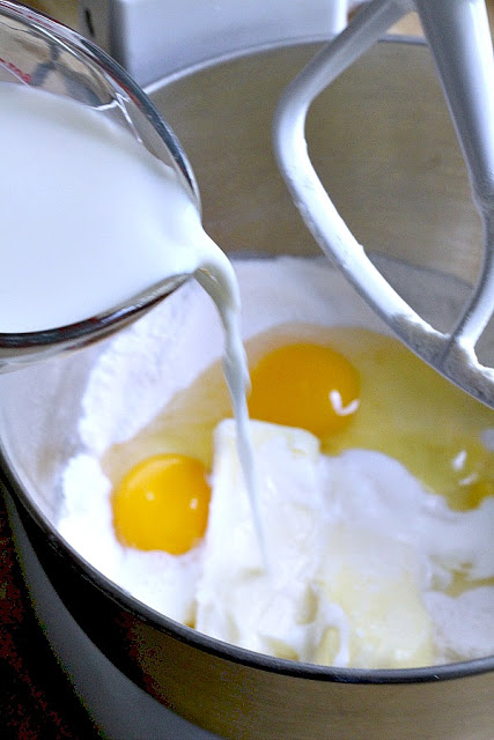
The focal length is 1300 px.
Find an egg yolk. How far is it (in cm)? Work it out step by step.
Location: (304, 389)
Endpoints: (251, 382), (359, 393)
Size in the image = √((359 - 251)² + (393 - 382)²) = 109 px
Physical size ≈ 4.0 cm
Distance from the camera = focal length × physical size / size in the image = 1300 × 4.0 / 109 = 47.7 cm
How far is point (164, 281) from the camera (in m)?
0.34
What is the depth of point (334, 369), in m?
0.49
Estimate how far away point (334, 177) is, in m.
0.48
